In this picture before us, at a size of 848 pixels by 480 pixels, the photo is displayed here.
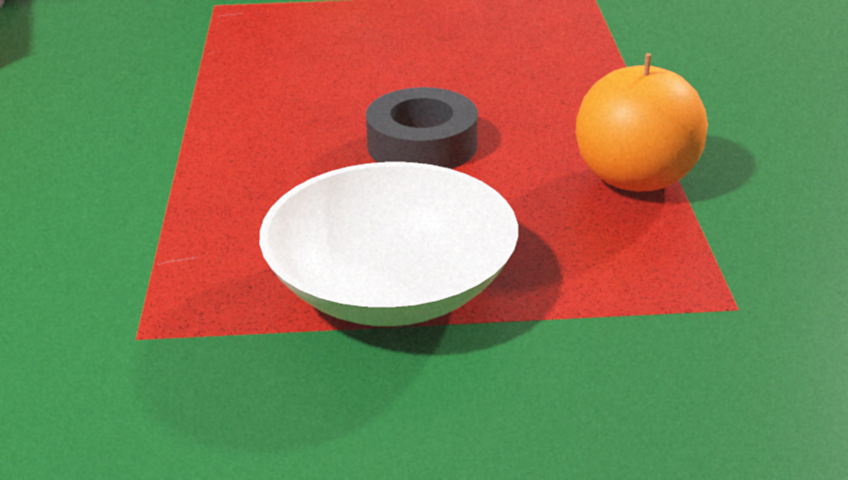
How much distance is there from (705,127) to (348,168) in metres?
0.166

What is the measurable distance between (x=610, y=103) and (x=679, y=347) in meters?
0.125

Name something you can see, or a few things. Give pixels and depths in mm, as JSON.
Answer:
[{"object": "bowl", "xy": [389, 241], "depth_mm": 511}]

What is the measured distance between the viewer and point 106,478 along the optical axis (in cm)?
40.0

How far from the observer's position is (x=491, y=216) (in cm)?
49.2

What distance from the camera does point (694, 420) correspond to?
1.376 feet

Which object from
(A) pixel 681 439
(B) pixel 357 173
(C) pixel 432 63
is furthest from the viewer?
(C) pixel 432 63

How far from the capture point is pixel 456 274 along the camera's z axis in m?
0.489

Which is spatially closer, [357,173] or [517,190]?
[357,173]

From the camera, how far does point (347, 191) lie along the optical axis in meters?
0.512

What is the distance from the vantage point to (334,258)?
49.9 centimetres

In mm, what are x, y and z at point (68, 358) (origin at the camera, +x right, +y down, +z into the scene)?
(-141, 47, 454)

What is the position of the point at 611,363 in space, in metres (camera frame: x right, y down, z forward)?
(0.073, 0.048, 0.446)

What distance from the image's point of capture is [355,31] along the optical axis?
2.320 ft

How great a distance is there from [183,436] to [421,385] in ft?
0.297

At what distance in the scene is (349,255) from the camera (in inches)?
19.77

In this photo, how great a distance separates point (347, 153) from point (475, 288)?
166 mm

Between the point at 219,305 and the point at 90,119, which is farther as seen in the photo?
the point at 90,119
